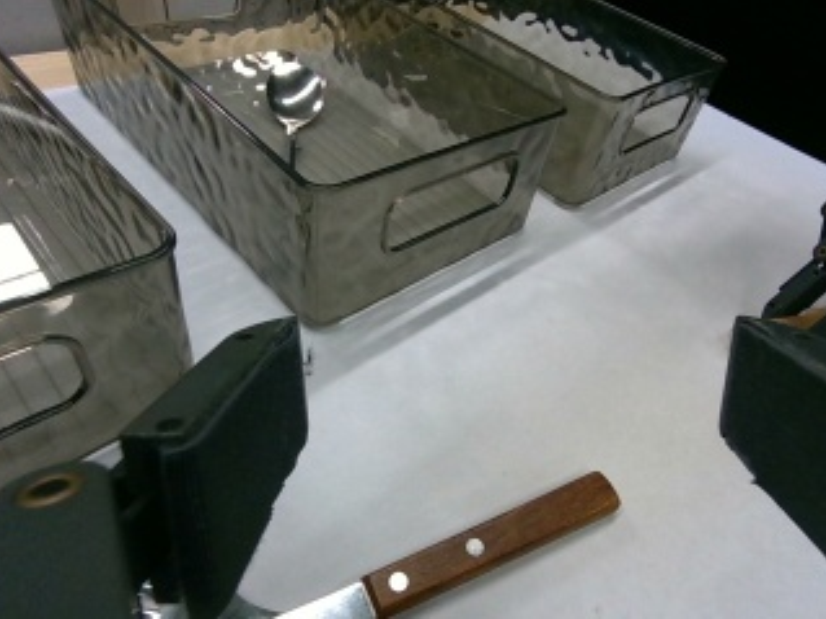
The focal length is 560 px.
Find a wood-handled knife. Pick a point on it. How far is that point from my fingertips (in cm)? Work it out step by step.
Where the fingertips would meet: pixel (522, 341), depth ≈ 11.2 cm
Wood-handled knife: pixel (457, 560), depth ≈ 18.0 cm
Forward = object depth − fingertip depth = 18.0 − 11.2 = 6.8 cm
Right of the fingertips ≈ -1.4 cm
Down from the fingertips ≈ 7.5 cm
Straight-line distance = √(forward² + right² + down²) = √(6.8² + (-1.4)² + 7.5²) = 10.2 cm
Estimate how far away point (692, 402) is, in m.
0.263
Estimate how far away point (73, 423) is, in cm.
17.4
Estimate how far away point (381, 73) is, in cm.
37.0
